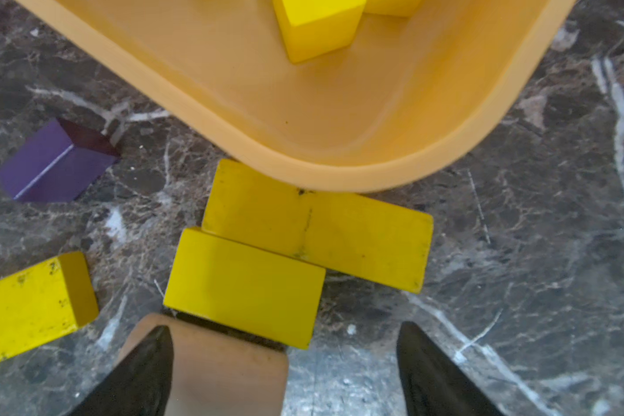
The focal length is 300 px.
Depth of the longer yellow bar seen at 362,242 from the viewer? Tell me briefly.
11.8cm from the camera.

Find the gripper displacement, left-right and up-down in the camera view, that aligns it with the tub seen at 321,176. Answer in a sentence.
Shift 0.8cm to the right and 5.5cm up.

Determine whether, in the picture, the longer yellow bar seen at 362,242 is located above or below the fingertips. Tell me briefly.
The longer yellow bar seen at 362,242 appears above the fingertips in the picture.

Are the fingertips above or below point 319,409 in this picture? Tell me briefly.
The fingertips appear above point 319,409 in the picture.

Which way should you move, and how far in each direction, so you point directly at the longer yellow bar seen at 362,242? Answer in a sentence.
Correction is 3.0cm to the right and 1.1cm up.

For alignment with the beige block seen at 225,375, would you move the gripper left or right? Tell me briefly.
Left, that's it.

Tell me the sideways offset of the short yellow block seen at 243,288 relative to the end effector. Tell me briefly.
Maybe 1.7cm to the left.

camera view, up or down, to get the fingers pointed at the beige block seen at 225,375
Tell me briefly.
In the picture, down.

